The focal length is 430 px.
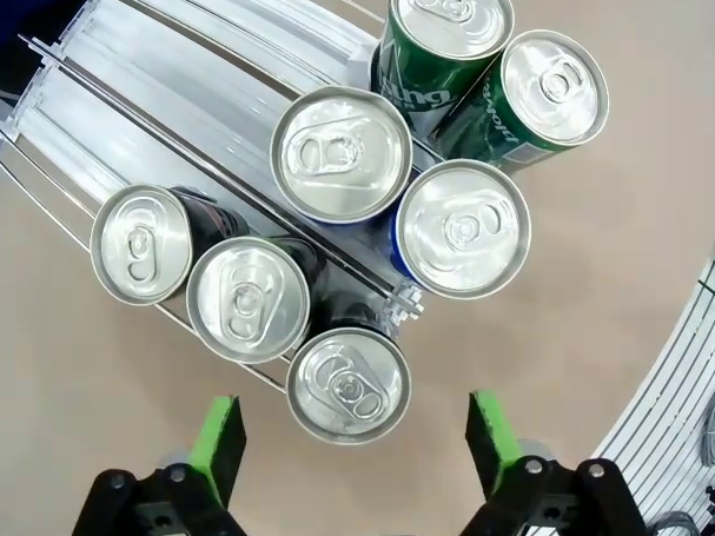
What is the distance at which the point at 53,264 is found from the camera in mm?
285

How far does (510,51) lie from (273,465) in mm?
312

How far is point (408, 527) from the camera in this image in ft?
1.011

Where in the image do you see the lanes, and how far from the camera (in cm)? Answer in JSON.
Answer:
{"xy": [213, 66], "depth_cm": 27.7}

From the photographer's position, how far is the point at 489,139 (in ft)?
0.605

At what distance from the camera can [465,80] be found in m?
0.173

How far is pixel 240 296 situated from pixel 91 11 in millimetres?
314

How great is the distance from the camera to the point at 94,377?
0.956 ft

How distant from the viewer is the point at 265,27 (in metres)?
0.276

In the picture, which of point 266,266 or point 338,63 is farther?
point 338,63

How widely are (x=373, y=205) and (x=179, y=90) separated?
21.7 centimetres

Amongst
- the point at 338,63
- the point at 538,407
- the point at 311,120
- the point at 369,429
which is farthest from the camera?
the point at 538,407

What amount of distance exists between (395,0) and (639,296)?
0.302m

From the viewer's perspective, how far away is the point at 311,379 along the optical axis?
0.564 feet

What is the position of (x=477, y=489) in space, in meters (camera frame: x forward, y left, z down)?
(0.308, -0.099, 0.182)

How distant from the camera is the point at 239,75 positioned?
0.913 ft

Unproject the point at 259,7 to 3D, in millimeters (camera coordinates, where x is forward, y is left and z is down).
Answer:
(274, 74, -197)

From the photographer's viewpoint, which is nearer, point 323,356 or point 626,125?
point 323,356
